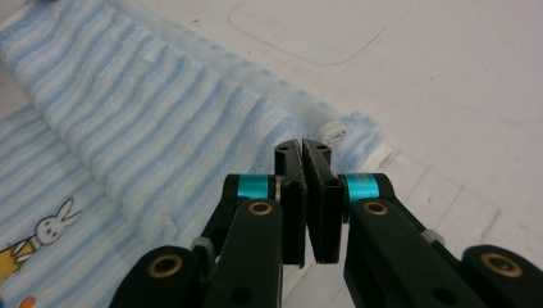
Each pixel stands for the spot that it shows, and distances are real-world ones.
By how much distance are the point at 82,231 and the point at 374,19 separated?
277mm

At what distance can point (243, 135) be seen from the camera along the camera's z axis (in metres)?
0.170

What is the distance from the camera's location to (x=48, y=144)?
202mm

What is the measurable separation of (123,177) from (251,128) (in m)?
0.084

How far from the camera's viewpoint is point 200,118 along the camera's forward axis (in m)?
0.189

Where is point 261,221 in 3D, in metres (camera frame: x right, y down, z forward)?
(-0.002, 0.016, 0.064)

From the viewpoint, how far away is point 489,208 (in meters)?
0.147

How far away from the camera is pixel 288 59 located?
0.763 ft

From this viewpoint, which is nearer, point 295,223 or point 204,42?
point 295,223

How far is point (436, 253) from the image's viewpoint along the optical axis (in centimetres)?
5.4

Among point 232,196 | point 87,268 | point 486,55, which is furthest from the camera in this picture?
point 486,55

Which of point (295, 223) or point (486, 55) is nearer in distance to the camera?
point (295, 223)

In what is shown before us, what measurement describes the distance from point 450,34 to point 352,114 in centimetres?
12.3

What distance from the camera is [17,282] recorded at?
0.464 ft

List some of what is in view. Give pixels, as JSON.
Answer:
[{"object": "towel", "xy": [159, 108]}]

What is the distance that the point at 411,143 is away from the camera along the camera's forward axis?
0.175m

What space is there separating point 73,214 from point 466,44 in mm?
306

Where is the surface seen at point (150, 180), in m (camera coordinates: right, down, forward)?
(-0.073, 0.016, 0.168)
